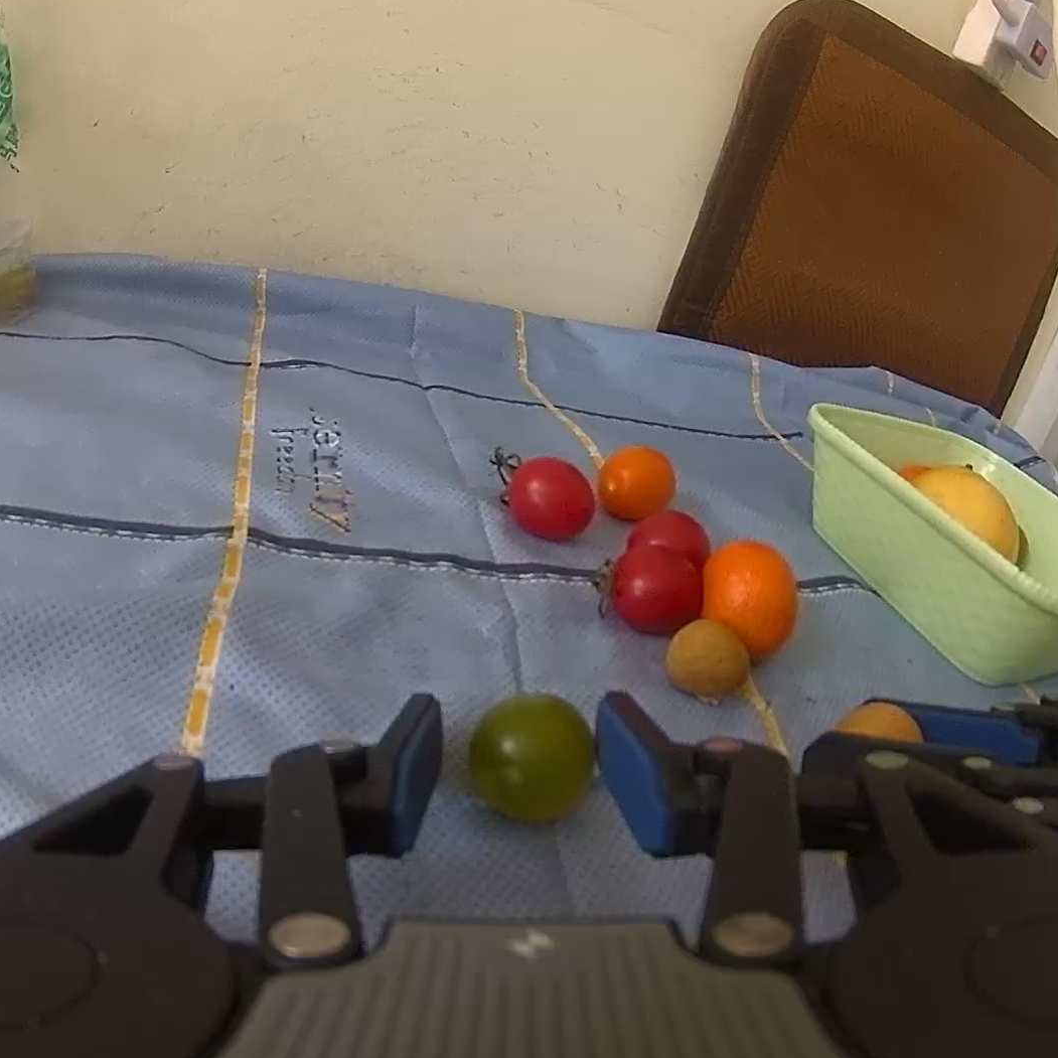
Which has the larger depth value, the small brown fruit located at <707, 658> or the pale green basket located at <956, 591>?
The pale green basket.
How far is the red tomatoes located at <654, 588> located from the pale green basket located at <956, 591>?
134 mm.
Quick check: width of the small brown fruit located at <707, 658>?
26 mm.
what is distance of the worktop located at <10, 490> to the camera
203 mm.
